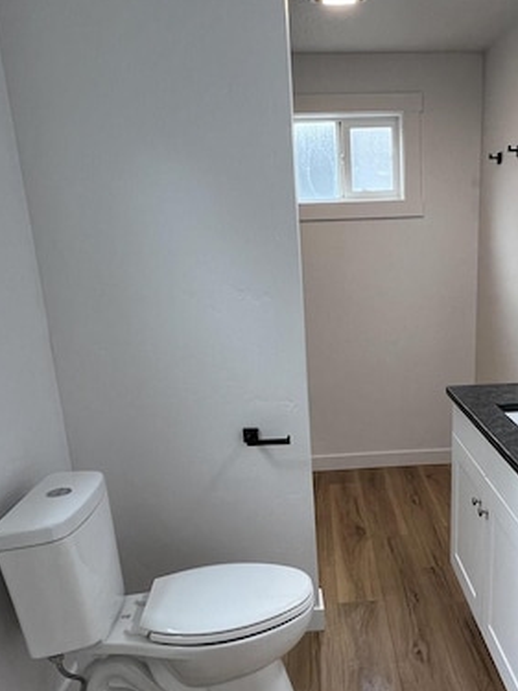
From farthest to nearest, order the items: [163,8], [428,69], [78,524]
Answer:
[428,69], [163,8], [78,524]

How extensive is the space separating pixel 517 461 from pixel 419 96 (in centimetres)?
247

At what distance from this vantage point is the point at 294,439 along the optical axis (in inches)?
81.2

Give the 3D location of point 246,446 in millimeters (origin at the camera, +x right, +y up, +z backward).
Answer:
(-26, -353, -2080)

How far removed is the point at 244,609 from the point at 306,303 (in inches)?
87.9

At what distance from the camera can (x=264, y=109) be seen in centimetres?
193

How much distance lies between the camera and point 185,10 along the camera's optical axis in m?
1.92

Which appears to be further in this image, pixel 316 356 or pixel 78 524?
pixel 316 356

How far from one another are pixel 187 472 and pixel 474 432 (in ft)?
3.15

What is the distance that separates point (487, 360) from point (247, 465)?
178cm

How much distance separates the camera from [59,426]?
2.08 m

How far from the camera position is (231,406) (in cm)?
206

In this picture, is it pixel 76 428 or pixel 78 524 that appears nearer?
pixel 78 524

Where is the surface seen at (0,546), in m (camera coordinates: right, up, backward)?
(-0.58, -0.48, -1.52)

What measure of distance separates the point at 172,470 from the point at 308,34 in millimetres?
2143

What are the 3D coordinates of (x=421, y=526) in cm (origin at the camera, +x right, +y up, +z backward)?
(81, -91, -290)

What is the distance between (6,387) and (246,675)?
1002 millimetres

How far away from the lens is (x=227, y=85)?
1.93 m

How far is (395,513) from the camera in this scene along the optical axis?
3065 mm

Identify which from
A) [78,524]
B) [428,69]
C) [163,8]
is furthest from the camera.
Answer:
[428,69]

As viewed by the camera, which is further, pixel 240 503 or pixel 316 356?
pixel 316 356

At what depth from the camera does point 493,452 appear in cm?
169

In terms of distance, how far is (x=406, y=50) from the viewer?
3.29m
